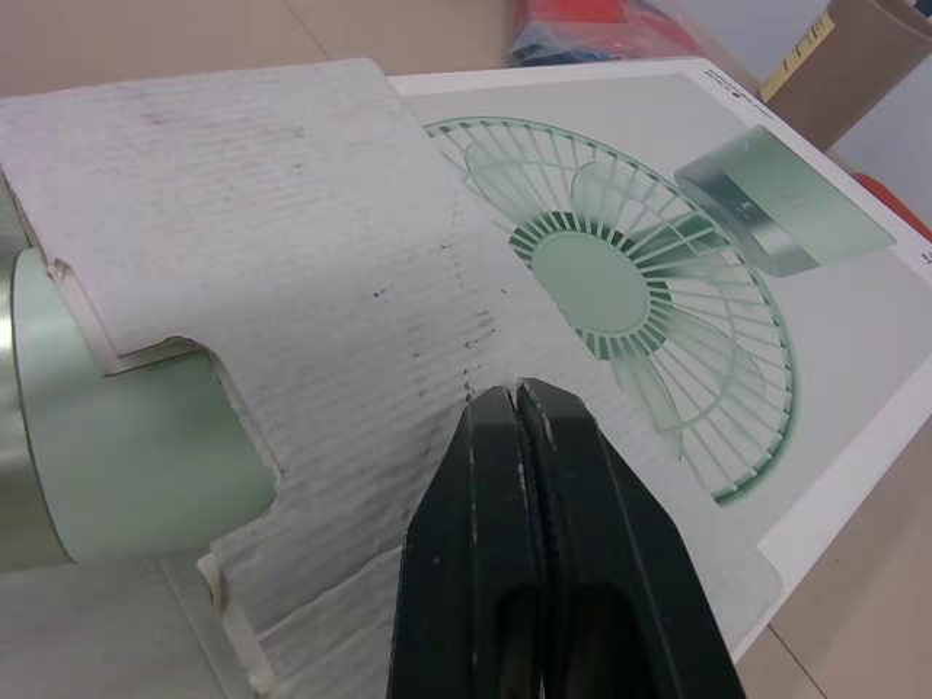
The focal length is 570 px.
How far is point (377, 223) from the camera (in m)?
0.12
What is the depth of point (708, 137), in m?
0.19
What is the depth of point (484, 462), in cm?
7.6
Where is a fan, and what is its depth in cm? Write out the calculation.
Position in the image: (656, 287)
Endpoints: (527, 121), (780, 449)
Span in the image = √((780 − 527)² + (449 − 121)²) = 414 px
True span ≈ 10.7 cm
Depth = focal length × true span / span in the image = 570 × 10.7 / 414 = 14.7 cm
